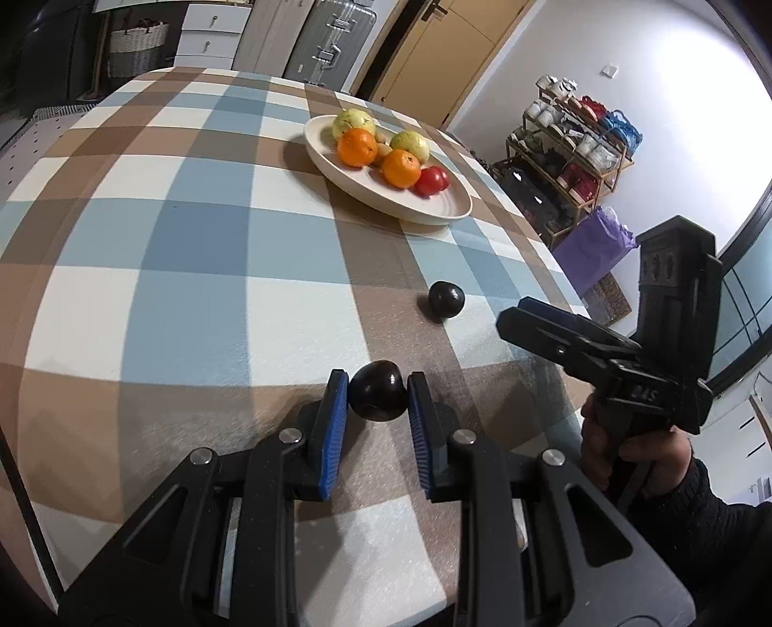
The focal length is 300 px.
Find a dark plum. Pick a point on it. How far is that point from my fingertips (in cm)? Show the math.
Where the fingertips would meet: pixel (377, 380), depth ≈ 13.1 cm
Dark plum: pixel (377, 391), depth ≈ 12.4 cm
Forward = object depth − fingertip depth = 12.4 − 13.1 = -0.7 cm
Right of the fingertips ≈ 0.0 cm
Down from the fingertips ≈ 0.3 cm
Straight-line distance = √(forward² + right² + down²) = √((-0.7)² + 0.0² + 0.3²) = 0.8 cm
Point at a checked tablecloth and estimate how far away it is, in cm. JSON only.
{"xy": [193, 251], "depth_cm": 17.2}
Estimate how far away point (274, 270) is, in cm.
19.5
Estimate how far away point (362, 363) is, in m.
0.184
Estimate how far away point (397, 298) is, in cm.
23.3
